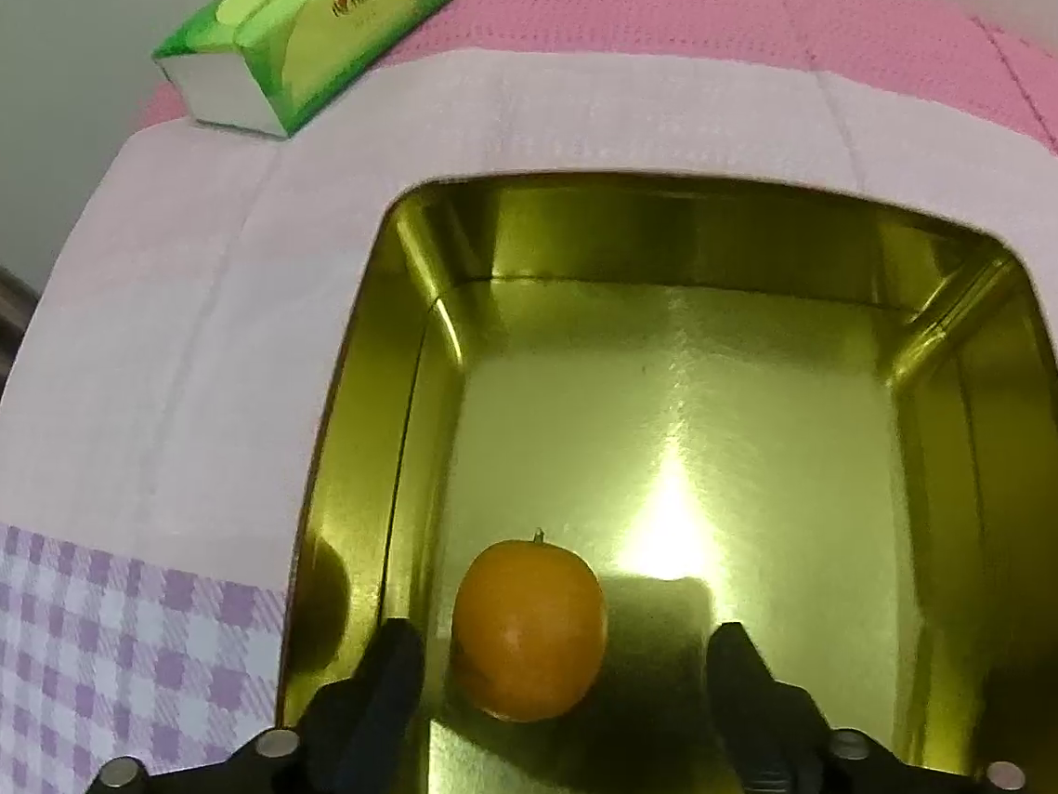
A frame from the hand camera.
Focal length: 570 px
> Which side edge of the image, left or right, would the green tissue box seen at 261,59 reach first if pushed sideways along the shortest route out?
left
> Assuming x increases rightward, does the gold tin tray seen at 792,412 have a smaller x-coordinate than the image's centre pixel?
no
> Looking at a transparency of this image from the side where it reads correctly, is the green tissue box seen at 261,59 to the left or right?
left
